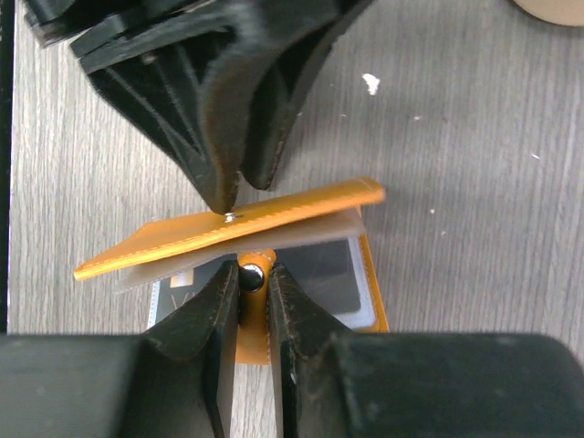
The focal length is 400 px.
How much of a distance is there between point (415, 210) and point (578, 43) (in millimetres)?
100

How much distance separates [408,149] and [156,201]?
12.9 cm

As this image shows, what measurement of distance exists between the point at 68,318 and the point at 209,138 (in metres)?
0.161

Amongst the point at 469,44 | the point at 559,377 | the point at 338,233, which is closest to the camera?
the point at 559,377

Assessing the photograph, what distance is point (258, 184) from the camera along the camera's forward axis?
0.593 feet

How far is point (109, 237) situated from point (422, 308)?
0.166 m

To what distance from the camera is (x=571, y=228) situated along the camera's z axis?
0.190m

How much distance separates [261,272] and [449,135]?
11.7 centimetres

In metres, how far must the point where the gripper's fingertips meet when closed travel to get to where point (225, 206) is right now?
0.032

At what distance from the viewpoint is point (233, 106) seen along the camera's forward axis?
0.356ft

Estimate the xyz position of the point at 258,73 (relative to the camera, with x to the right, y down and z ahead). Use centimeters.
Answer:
(-0.8, -3.6, 9.8)

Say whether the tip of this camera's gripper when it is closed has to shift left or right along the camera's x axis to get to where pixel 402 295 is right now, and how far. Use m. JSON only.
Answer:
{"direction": "right", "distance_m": 0.069}

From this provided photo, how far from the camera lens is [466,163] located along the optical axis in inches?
7.54

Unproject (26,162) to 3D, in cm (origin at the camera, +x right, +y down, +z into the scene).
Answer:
(-14.7, -3.1, 20.6)

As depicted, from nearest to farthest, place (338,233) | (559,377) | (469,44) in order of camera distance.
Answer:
(559,377), (338,233), (469,44)

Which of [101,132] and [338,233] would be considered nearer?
[338,233]

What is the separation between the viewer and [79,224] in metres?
0.207

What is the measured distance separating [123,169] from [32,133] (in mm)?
57

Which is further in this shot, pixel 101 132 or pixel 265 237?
pixel 101 132

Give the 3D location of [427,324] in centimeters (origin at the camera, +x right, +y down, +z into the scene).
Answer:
(6.6, 5.2, 19.9)

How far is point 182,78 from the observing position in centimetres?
11.8

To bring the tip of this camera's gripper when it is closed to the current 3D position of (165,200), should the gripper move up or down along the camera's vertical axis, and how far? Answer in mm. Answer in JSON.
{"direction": "up", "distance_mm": 30}

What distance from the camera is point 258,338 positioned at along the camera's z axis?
0.445ft

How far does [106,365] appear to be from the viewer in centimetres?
3.1

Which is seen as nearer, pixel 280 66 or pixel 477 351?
pixel 477 351

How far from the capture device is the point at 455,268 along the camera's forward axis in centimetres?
19.5

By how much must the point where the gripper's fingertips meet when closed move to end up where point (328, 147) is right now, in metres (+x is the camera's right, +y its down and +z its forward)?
(0.033, -0.055, 0.047)
